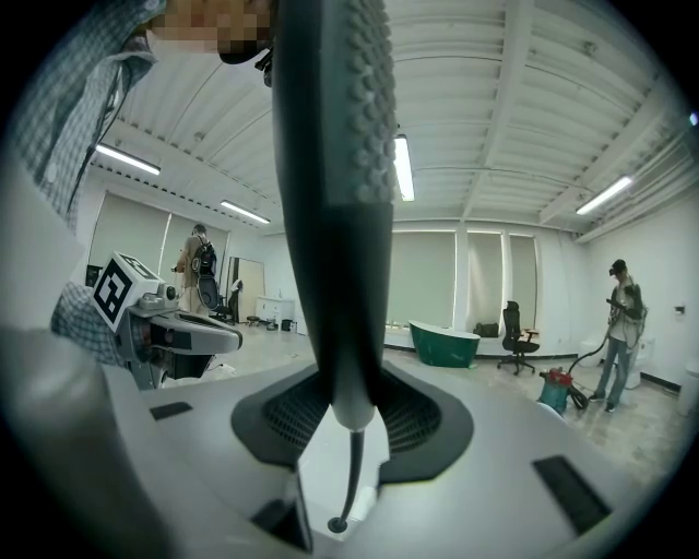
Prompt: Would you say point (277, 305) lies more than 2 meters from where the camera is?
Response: Yes.

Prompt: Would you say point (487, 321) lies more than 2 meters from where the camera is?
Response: Yes.

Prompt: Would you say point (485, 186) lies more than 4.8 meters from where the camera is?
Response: No.

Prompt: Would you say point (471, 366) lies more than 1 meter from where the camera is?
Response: Yes.

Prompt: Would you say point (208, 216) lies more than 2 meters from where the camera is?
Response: Yes.

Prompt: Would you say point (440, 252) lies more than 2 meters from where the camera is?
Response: Yes.

